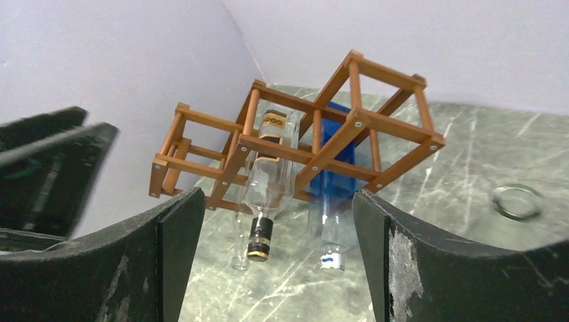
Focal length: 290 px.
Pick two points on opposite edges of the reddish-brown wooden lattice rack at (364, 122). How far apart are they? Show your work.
Actual size: about 45.7 cm
Edges: (150, 186), (426, 102)
Size in the image = sqrt((426 - 150)^2 + (186 - 102)^2) = 288 px
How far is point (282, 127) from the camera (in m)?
0.480
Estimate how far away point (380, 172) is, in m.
0.434
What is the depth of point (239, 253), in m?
0.566
